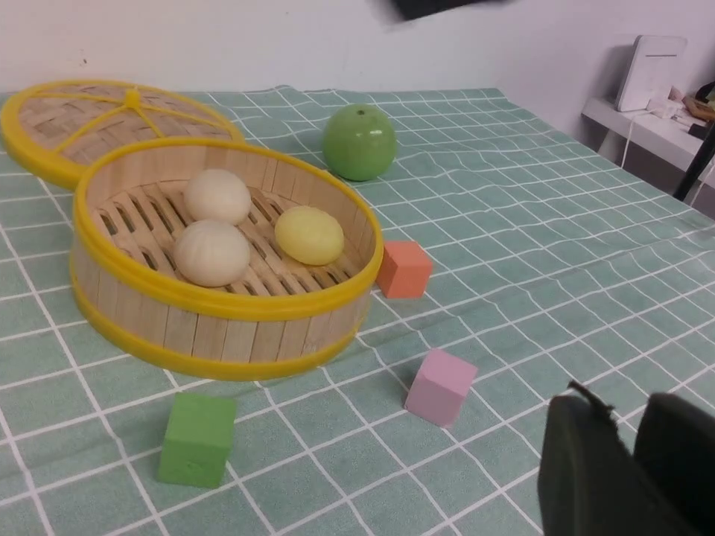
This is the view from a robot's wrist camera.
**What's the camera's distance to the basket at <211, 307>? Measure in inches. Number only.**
15.8

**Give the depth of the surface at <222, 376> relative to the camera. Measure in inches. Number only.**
17.0

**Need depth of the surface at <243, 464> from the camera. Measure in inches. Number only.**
15.1

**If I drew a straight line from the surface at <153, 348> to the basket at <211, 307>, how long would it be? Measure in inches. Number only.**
2.1

